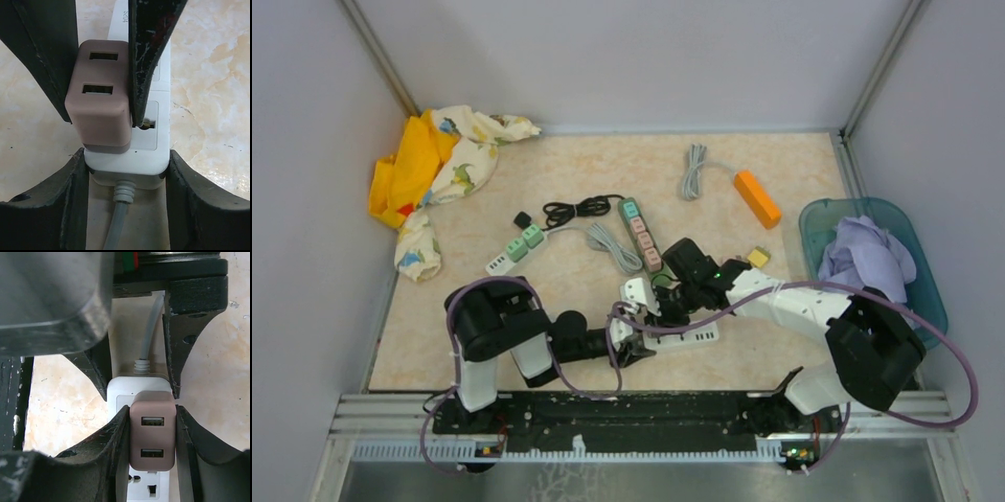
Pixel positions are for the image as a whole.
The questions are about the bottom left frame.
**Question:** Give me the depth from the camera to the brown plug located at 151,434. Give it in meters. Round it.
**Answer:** 0.12 m.

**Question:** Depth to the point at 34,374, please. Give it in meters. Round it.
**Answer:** 0.21 m.

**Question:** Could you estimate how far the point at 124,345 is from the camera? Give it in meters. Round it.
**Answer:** 0.20 m.

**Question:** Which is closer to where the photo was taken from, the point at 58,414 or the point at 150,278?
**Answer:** The point at 150,278.

